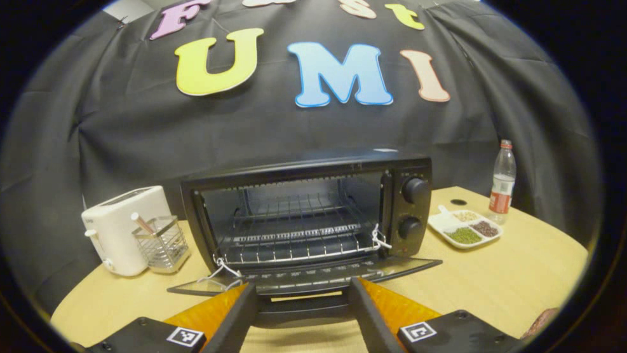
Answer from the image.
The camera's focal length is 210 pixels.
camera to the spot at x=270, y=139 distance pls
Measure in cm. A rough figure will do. 62 cm or so.
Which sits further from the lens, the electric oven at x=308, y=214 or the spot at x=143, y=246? The electric oven at x=308, y=214 is further.
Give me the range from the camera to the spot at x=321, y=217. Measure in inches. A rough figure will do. Roughly 17 in.
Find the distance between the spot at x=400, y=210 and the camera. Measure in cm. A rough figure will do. The spot at x=400, y=210 sits about 27 cm away.
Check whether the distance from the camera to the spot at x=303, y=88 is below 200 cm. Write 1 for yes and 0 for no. 1
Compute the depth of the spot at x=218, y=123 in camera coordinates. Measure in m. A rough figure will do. I'd estimate 0.58 m.
